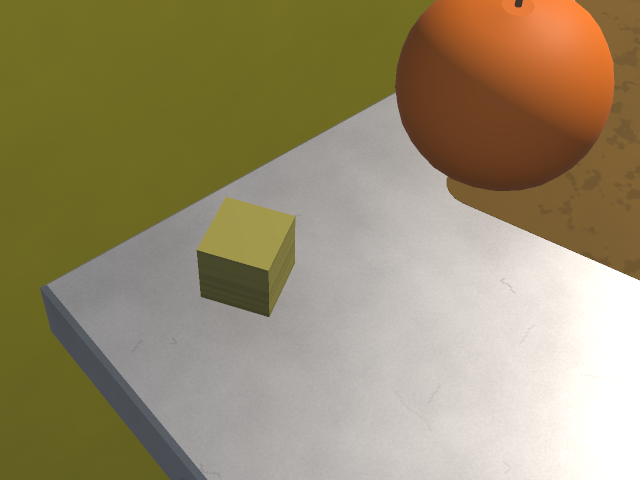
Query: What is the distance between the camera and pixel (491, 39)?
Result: 15.5 inches
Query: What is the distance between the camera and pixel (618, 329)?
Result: 15.9 inches
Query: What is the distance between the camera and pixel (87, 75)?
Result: 23.6 inches
